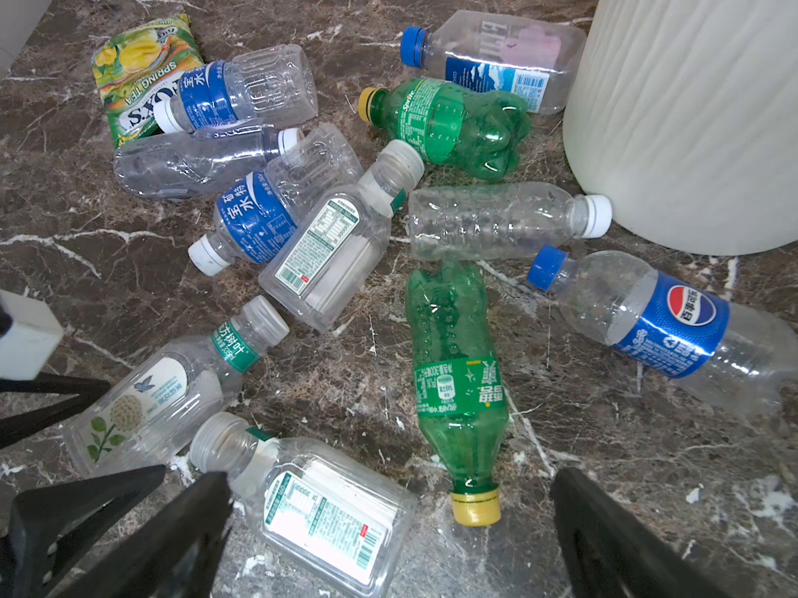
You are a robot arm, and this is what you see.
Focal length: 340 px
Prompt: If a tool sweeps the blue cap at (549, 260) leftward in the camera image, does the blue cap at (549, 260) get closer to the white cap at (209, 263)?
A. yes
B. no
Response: A. yes

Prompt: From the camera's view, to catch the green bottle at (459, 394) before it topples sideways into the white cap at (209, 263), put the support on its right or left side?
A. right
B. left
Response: B. left

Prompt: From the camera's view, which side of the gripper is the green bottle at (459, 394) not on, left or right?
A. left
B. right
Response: A. left

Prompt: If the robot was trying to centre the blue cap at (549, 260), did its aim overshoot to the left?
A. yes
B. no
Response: A. yes

